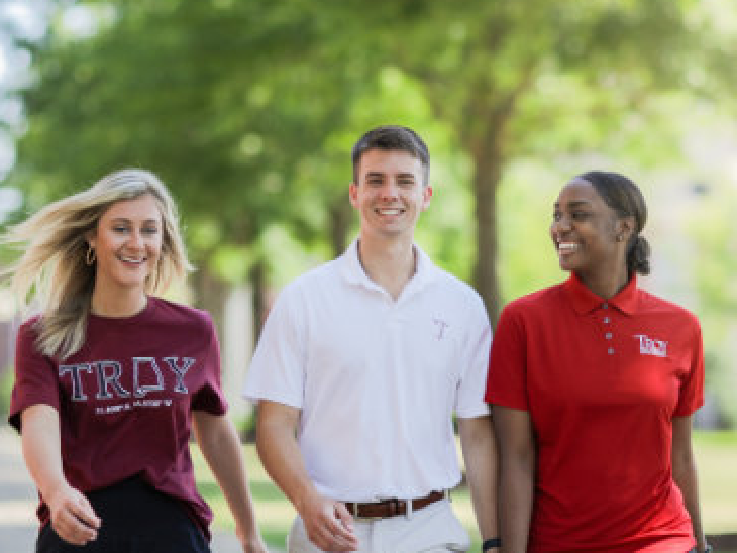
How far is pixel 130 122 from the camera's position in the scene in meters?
26.3

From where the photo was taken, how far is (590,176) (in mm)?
4918

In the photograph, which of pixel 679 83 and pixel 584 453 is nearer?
pixel 584 453

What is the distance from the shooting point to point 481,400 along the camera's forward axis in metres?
5.04

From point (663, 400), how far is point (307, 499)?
0.99m

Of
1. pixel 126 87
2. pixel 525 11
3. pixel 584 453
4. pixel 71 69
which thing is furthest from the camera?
pixel 71 69

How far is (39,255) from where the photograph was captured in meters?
5.15

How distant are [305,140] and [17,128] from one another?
12557 mm

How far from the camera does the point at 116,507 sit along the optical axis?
16.0ft

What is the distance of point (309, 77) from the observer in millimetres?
23392

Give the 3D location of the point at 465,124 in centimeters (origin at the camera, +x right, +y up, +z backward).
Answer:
(135, 213, -2538)

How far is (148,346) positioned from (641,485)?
4.55 ft

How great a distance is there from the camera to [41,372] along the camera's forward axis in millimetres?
4903

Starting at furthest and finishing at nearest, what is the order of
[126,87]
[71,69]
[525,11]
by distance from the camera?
[71,69] → [126,87] → [525,11]

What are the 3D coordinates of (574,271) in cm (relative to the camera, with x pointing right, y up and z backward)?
(56, 1, -497)

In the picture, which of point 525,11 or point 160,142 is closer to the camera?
point 525,11

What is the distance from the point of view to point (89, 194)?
512 centimetres

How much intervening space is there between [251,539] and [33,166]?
32716 millimetres

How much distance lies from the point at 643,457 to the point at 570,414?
23 cm

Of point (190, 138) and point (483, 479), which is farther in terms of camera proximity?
point (190, 138)

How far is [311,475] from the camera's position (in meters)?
5.02

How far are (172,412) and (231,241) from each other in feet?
109

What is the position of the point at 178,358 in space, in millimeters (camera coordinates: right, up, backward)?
(-521, -224, -5006)
